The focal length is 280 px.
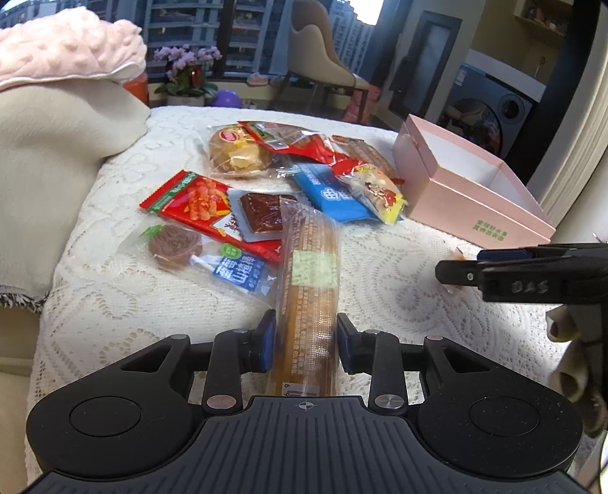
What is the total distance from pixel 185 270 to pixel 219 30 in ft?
7.070

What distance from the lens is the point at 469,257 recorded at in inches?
11.24

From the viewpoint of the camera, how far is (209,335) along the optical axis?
0.509 feet

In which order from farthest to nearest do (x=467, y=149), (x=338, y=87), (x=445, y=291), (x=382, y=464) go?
1. (x=338, y=87)
2. (x=467, y=149)
3. (x=445, y=291)
4. (x=382, y=464)

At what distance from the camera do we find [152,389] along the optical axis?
59 mm

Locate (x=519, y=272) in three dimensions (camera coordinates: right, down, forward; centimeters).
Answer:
(10.9, 1.1, 11.7)

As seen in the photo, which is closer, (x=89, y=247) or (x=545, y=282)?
(x=545, y=282)

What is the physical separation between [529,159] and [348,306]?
5.054ft

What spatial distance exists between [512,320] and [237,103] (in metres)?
1.861

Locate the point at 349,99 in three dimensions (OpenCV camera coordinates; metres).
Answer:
(0.356, -1.278, 2.147)

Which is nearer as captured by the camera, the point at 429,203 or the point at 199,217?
the point at 199,217

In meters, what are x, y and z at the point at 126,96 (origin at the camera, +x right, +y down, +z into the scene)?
(-0.228, -0.197, 0.268)

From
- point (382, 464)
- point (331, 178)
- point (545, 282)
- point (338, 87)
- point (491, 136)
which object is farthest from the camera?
point (338, 87)

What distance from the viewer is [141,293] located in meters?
0.160

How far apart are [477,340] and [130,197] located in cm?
32.4

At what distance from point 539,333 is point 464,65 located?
1893 mm

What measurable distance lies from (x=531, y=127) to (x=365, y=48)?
169.3 centimetres

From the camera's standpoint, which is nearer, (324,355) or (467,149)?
(324,355)

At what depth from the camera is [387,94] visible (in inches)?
84.64

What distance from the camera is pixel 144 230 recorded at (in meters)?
0.196

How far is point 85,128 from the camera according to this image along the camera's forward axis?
7.15 inches

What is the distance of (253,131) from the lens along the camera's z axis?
275mm

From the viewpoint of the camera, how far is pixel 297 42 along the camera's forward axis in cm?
136.3
